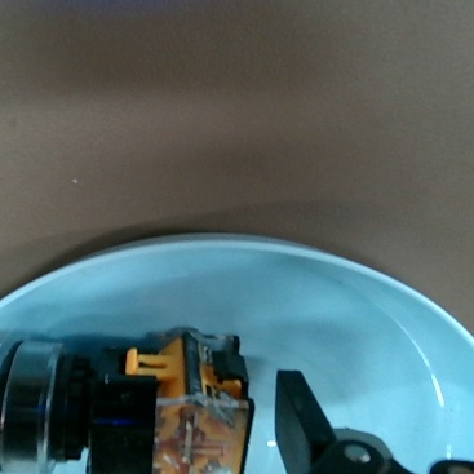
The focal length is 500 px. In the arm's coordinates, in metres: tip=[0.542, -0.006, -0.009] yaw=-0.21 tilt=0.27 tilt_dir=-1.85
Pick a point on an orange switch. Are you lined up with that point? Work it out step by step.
Orange switch: at (141, 419)
Where the gripper would land: (136, 382)
Offset right in the picture ≈ 0.004 m
Offset up in the picture ≈ 0.017 m (as if seen from straight overhead; perspective puts the point's pixel below the landing spot)
Picture right, in the arm's axes = (cos(yaw), sin(yaw)) = (cos(-0.21), sin(-0.21)) = (0.978, -0.208)
Picture up, in the arm's axes = (-sin(yaw), cos(yaw)) = (0.208, 0.978)
Move = offset right × picture right + offset up × picture up = 0.004 × (0.978, -0.208) + 0.017 × (0.208, 0.978) = (0.007, 0.016) m
Goal = tip + move = (0.542, -0.006) + (0.007, 0.016) = (0.549, 0.010) m
Length of the move = √(0.007² + 0.016²) = 0.017 m
Lined up (within 0.02 m)? 0.017 < 0.02, so yes
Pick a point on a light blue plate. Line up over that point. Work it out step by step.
Light blue plate: at (373, 329)
Where the gripper would land: (136, 382)
Offset right in the picture ≈ 0.071 m
Offset up in the picture ≈ 0.025 m
Picture right, in the arm's axes = (cos(yaw), sin(yaw)) = (cos(-0.21), sin(-0.21)) = (0.978, -0.208)
Picture up, in the arm's axes = (-sin(yaw), cos(yaw)) = (0.208, 0.978)
Move = offset right × picture right + offset up × picture up = 0.071 × (0.978, -0.208) + 0.025 × (0.208, 0.978) = (0.075, 0.010) m
Goal = tip + move = (0.542, -0.006) + (0.075, 0.010) = (0.617, 0.004) m
Length of the move = √(0.075² + 0.010²) = 0.076 m
Lined up before the move (within 0.02 m)? 0.076 ≥ 0.02, so no
